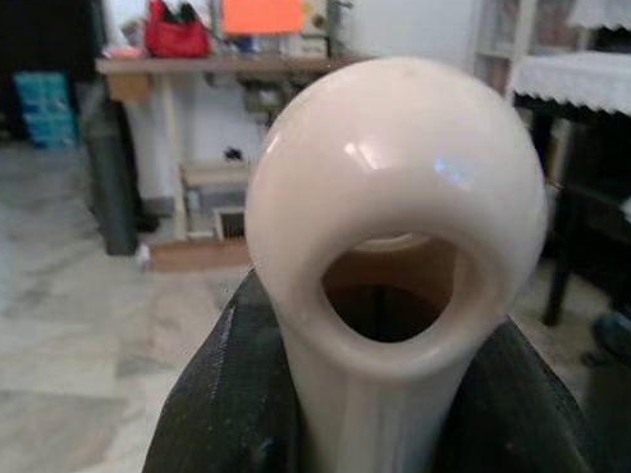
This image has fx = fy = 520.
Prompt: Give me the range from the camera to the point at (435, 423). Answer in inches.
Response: about 2.5 inches

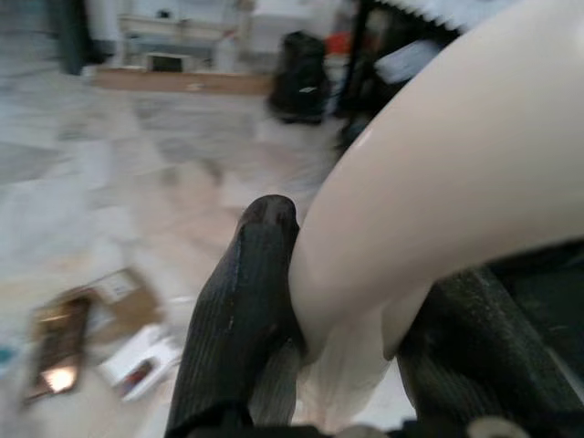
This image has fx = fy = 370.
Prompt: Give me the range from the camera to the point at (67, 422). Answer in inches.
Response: about 29.6 inches

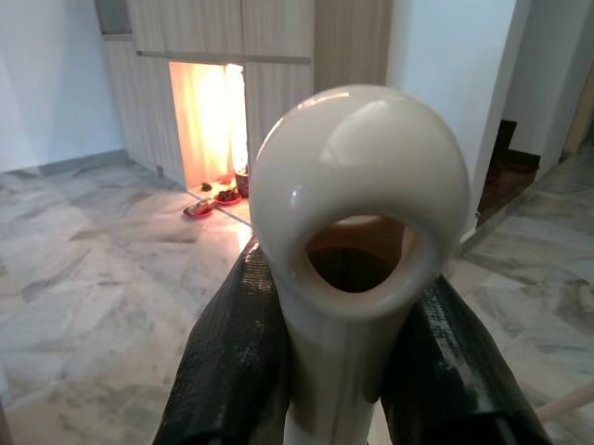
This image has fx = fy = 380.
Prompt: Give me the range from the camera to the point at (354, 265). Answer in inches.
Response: about 2.6 inches

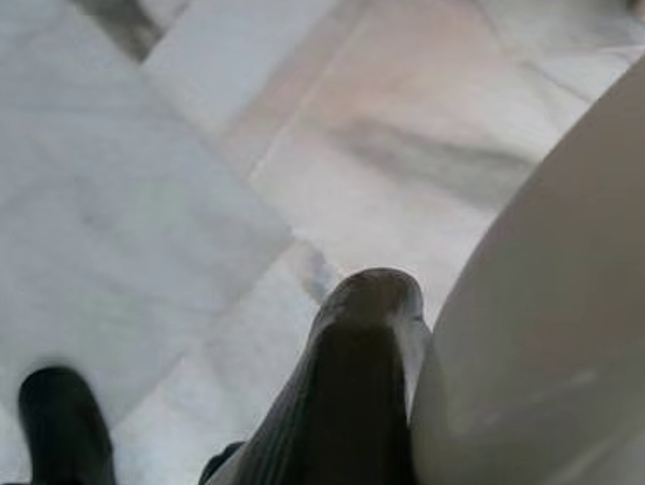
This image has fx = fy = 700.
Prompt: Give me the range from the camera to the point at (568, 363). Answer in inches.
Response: about 2.5 inches

